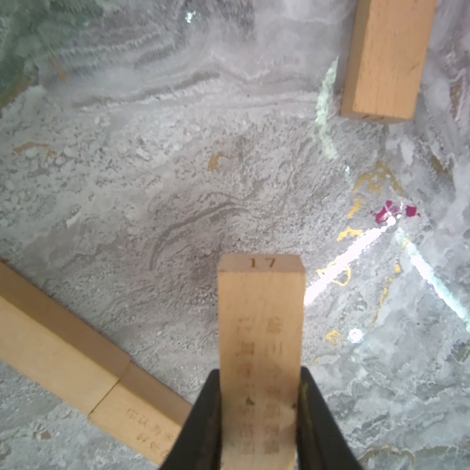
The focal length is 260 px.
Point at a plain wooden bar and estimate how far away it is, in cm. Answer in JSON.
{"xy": [141, 412], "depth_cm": 12.2}
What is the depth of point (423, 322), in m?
0.139
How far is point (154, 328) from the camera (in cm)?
12.9
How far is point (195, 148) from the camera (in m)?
0.112
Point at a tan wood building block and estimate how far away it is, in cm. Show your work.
Location: (392, 23)
Edge pixels: (350, 52), (424, 63)
Size in the image = √((424 − 350)² + (63 − 52)²) = 75 px
Real size ≈ 2.7 cm
Distance from the camera = focal length × real size / size in the image = 260 × 2.7 / 75 = 9.4 cm
